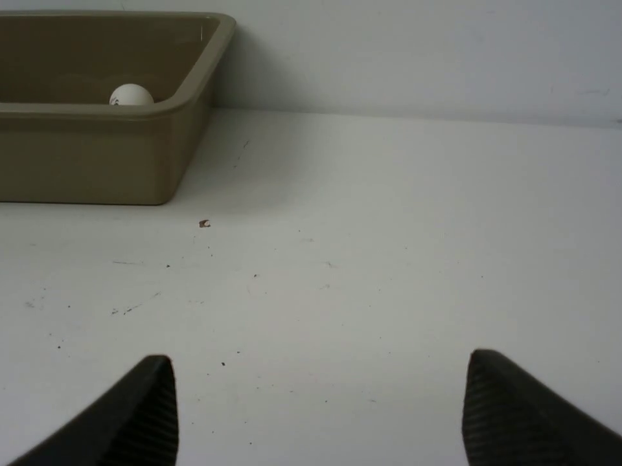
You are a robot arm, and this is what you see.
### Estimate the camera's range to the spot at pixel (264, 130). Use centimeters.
The camera is 55.9 centimeters from the spot at pixel (264, 130).

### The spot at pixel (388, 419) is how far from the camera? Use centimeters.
Somewhere near 28.5 centimeters.

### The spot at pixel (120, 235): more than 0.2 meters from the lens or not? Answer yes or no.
yes

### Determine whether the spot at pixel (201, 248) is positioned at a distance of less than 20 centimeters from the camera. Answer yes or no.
no

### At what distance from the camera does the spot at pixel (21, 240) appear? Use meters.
Its depth is about 0.415 meters.

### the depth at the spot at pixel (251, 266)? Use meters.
Close to 0.387 meters.

